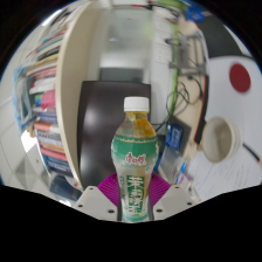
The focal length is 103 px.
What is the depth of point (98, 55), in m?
0.40
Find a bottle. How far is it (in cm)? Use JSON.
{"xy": [135, 164], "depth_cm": 9.7}
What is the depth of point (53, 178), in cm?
47.2
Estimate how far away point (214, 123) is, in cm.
15.9
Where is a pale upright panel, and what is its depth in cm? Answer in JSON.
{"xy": [80, 70], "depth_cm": 34.3}
